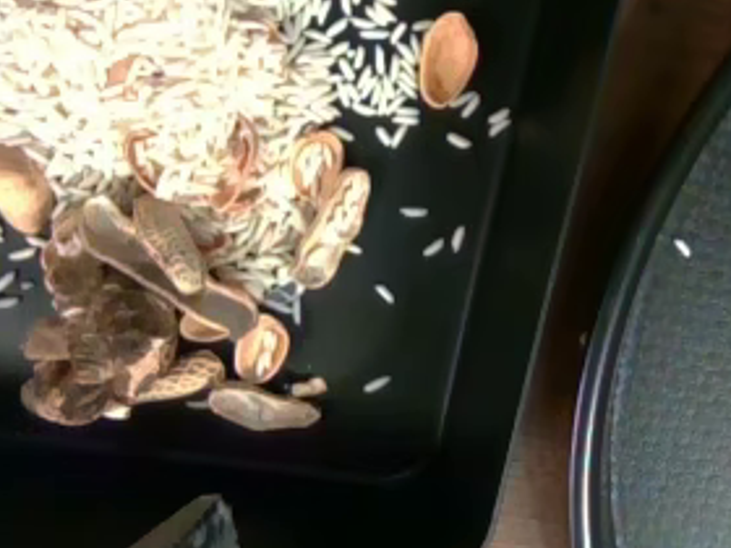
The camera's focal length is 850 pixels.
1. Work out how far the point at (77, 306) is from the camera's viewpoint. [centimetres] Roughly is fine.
20 centimetres
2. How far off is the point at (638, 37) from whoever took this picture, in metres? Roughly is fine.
0.21 metres
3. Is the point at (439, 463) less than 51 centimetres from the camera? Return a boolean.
true
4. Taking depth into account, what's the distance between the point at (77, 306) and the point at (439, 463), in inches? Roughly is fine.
4 inches
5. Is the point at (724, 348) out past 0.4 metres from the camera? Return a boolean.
false
